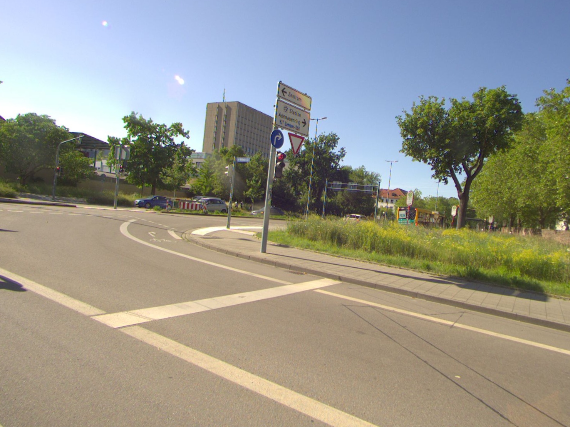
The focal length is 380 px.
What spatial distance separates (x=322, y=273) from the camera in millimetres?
9859

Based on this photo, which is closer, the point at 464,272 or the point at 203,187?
the point at 464,272

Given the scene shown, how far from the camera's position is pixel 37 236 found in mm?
11056

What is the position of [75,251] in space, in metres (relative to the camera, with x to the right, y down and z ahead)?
(-4.95, 0.87, 9.30)

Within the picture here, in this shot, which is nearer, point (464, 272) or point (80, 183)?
point (464, 272)

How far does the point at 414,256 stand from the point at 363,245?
1904 millimetres

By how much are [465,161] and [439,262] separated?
52.0 feet

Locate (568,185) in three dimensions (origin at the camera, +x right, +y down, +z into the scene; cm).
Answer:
(2626, -250, 3380)

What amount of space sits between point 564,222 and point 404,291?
71.1 m

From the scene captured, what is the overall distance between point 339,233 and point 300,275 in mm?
5668

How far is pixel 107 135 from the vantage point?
5194 cm

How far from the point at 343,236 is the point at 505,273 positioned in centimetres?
592

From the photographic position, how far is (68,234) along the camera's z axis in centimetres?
1217

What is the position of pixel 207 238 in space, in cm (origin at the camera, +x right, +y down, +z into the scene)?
(-301, 94, 1509)

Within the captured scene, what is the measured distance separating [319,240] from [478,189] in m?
44.8

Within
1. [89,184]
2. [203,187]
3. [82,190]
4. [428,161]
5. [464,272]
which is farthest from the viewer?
[203,187]

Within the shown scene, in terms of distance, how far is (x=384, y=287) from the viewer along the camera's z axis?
8.93 meters

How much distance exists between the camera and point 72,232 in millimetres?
12727

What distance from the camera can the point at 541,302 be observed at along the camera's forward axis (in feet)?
28.1

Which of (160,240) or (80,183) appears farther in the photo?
(80,183)

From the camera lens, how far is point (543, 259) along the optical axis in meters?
11.3

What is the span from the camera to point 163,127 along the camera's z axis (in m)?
57.2

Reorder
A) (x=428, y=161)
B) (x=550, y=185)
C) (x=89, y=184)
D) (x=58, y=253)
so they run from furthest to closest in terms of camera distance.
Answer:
(x=89, y=184), (x=550, y=185), (x=428, y=161), (x=58, y=253)
